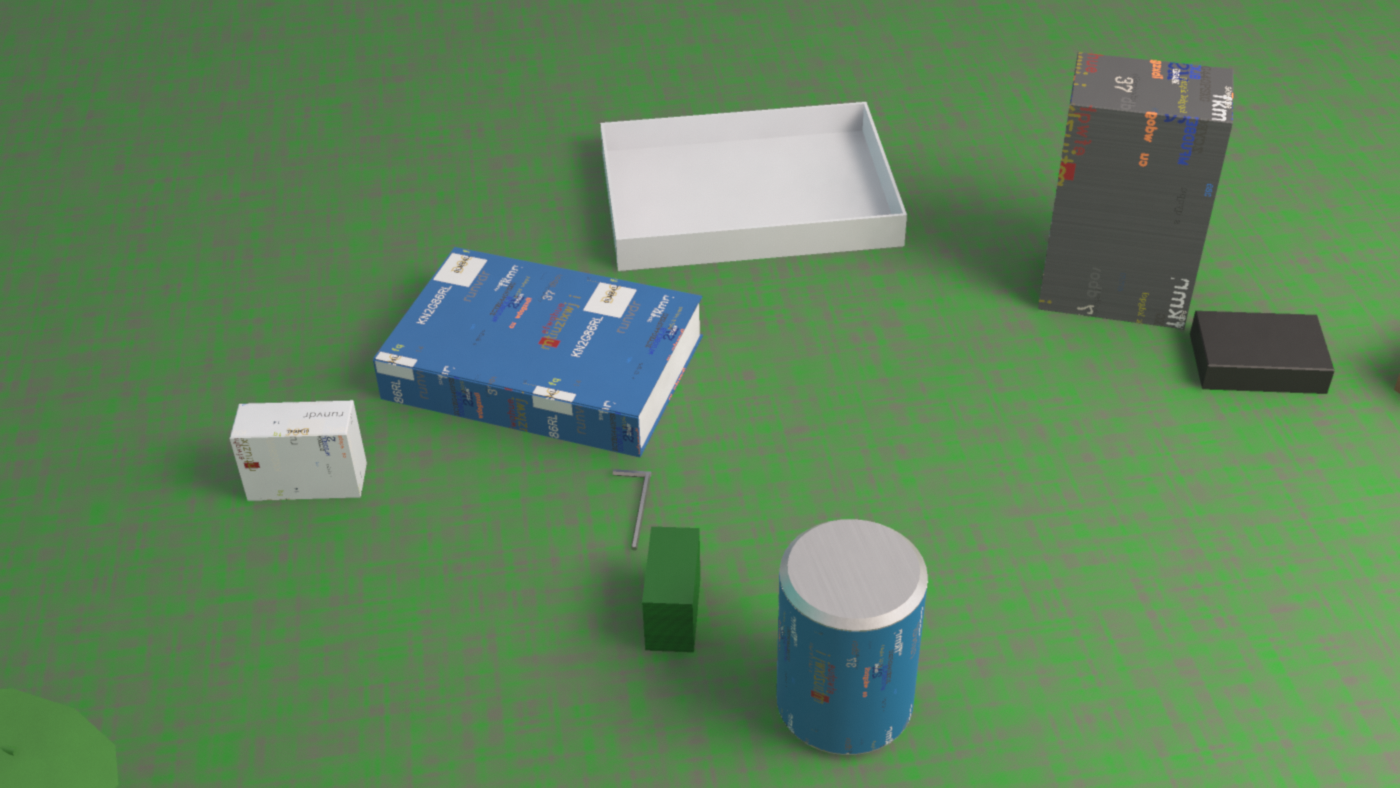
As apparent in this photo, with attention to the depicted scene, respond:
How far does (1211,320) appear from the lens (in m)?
1.095

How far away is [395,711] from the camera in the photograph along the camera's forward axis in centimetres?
89.6

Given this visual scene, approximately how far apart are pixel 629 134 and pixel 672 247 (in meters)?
0.150

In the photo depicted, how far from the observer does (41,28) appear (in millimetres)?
1454

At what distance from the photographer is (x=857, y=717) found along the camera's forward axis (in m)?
0.843

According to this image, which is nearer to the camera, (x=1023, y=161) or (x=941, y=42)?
(x=1023, y=161)

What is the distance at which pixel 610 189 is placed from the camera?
1.208 m

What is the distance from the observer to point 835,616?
799 millimetres

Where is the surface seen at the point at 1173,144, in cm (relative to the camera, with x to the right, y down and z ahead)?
(29.7, -15.6, 103.0)

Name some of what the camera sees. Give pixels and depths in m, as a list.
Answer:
- book [542, 350]: 1.064 m

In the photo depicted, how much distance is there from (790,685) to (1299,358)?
438 millimetres

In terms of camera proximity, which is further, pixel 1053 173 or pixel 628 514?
pixel 1053 173

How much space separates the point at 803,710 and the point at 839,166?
0.539 meters

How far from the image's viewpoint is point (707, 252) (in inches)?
46.46

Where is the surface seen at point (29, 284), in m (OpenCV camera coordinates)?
(-0.482, -0.079, 1.182)

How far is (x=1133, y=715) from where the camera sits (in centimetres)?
88.6

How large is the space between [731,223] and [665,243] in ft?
0.227

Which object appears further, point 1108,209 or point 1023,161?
point 1023,161
